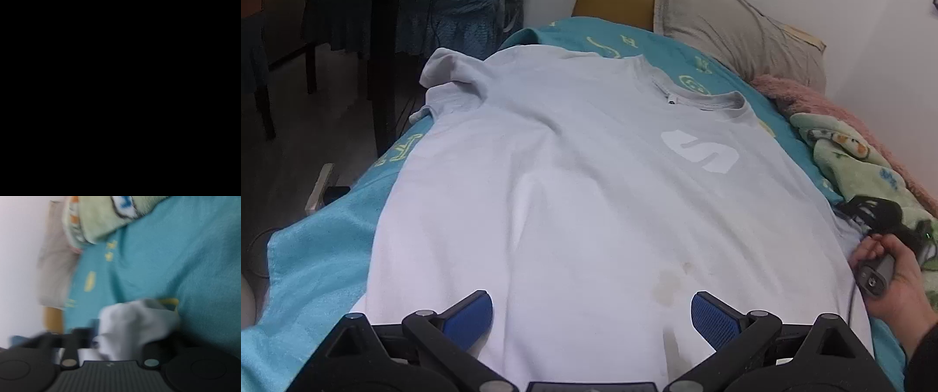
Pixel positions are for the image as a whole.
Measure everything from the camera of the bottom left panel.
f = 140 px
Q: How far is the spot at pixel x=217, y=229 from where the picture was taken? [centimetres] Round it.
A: Roughly 8 centimetres
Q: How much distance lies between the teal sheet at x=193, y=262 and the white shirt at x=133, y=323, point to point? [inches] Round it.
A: Roughly 3 inches
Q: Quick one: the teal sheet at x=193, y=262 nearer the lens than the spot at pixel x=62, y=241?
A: Yes
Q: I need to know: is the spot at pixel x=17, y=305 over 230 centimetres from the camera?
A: No
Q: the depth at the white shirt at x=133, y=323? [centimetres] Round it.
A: Roughly 8 centimetres
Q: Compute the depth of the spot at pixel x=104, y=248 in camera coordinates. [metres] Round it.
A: Roughly 0.36 metres
